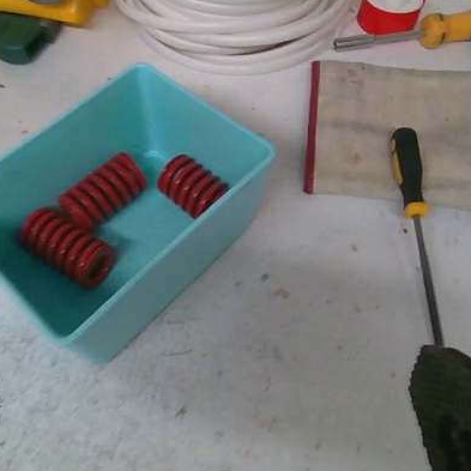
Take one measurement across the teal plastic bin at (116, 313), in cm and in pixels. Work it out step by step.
Physical span ≈ 11.8 cm
Edge pixels: (55, 122), (194, 281)
Span in pixels = √((194 - 55)² + (281 - 122)²) = 211 px
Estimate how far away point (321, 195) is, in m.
0.311
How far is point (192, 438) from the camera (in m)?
0.234
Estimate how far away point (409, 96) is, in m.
0.342
